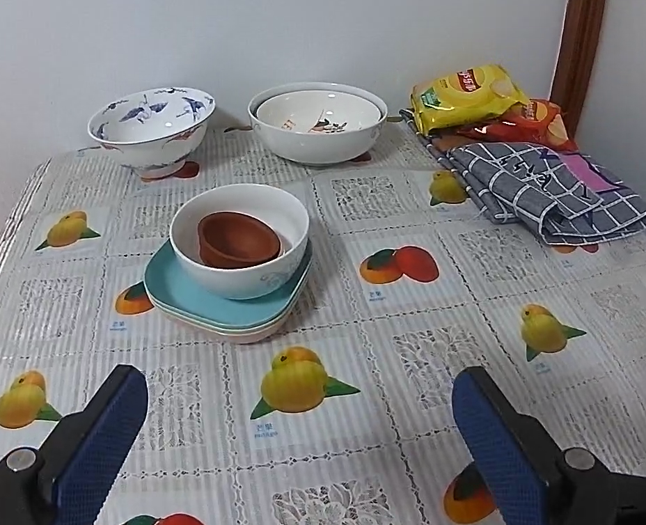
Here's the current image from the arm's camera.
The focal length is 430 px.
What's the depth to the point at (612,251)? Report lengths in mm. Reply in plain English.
The distance between the lens and the point at (612,251) is 474 millimetres.

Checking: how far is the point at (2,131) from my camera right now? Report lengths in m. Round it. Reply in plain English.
From the lens, the point at (2,131) is about 0.55 metres away.

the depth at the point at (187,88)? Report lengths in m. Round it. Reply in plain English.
The point at (187,88) has a depth from the camera of 0.58 metres.

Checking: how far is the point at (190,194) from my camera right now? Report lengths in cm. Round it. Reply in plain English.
The camera is separated from the point at (190,194) by 52 centimetres.

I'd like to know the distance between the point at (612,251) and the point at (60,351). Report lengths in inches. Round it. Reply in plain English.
Going straight from the point at (612,251) to the point at (60,351) covers 26 inches.

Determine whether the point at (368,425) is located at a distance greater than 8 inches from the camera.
Yes

